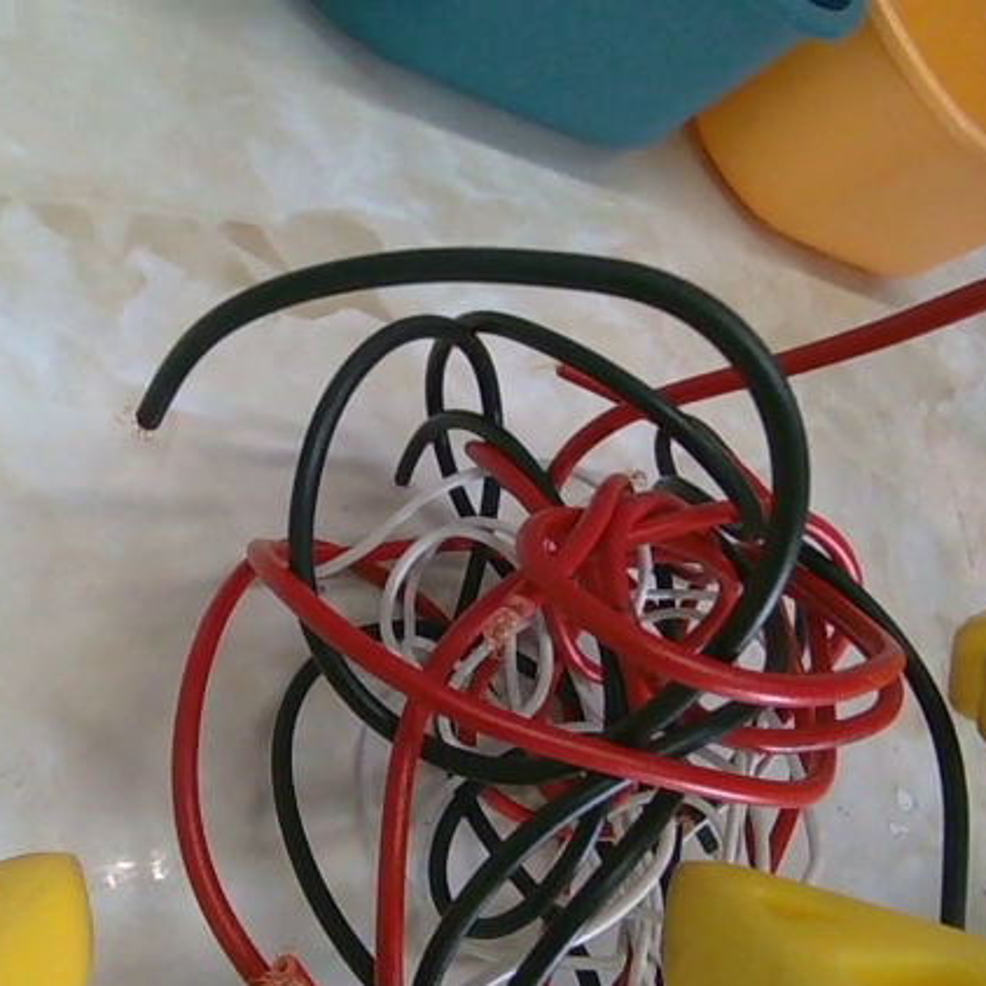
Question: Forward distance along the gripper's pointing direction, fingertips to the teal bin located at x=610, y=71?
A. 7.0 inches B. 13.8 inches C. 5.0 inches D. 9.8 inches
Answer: A. 7.0 inches

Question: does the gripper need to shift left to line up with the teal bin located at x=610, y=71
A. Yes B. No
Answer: B. No

